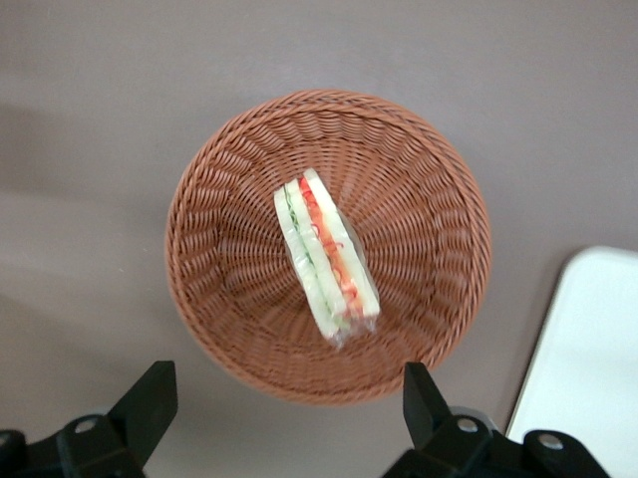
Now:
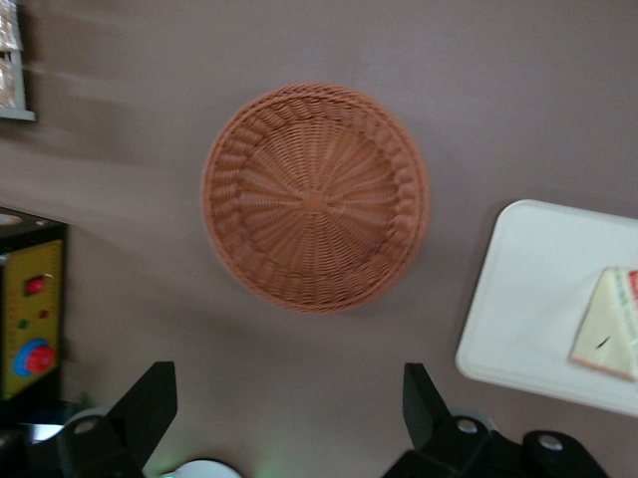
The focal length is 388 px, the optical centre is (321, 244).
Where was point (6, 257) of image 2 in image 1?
out of view
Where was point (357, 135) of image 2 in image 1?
[385, 164]
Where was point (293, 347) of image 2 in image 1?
[292, 439]
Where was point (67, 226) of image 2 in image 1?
out of view
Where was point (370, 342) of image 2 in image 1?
[394, 429]
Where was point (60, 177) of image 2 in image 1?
out of view
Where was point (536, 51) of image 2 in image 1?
[620, 57]
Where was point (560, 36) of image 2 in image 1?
out of view
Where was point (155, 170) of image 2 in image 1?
[96, 207]
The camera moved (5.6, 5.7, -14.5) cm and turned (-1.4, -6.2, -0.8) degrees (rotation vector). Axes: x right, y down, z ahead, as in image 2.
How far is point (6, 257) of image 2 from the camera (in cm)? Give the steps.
Match in image 1: out of view, so can't triangulate
Depth ≈ 50.5 cm
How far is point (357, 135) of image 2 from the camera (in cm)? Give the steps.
Match in image 1: (385, 164)
Lens distortion: small
With the camera's turn undone = (385, 164) rotated by (1.4, 6.2, 0.8) degrees = (431, 153)
Shift in x = 431 - 357 = 74 px
Pixels from centre = 431 - 321 = 110 px
Depth = (focal length × move right - pixels from centre × move ahead) / shift = (388 × 5.6 - 110 × (-14.5)) / 74 = (2172.8 - (-1595)) / 74 = 3767.8 / 74 = 50.9 cm
